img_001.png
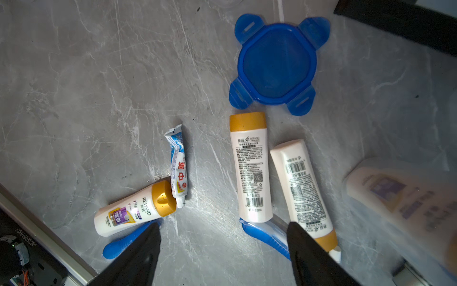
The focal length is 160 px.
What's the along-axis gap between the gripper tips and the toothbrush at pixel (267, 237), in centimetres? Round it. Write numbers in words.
six centimetres
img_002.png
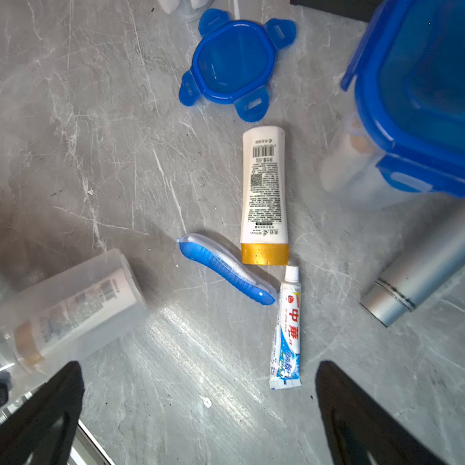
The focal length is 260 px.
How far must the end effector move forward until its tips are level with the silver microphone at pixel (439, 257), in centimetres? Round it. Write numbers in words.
ten centimetres
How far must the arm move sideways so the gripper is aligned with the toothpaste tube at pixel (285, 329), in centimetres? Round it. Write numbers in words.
eight centimetres to the right
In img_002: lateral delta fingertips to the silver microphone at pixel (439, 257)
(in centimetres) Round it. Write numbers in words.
eighteen centimetres to the right
